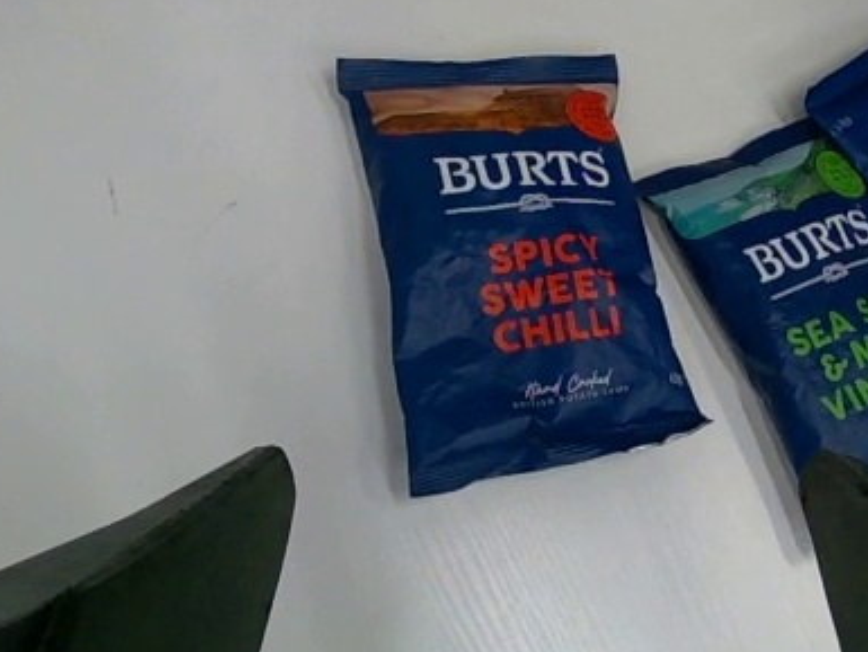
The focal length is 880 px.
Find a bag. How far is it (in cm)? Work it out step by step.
Location: (533, 353)
Endpoints: (389, 276), (644, 231)
Span in pixels = √((644 - 389)² + (276 - 231)²) = 259 px
Real span ≈ 11.8 cm
Distance from the camera = focal length × real span / span in pixels = 880 × 11.8 / 259 = 40.1 cm
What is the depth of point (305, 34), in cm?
40.6
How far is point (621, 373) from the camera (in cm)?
37.5
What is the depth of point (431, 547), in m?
0.36
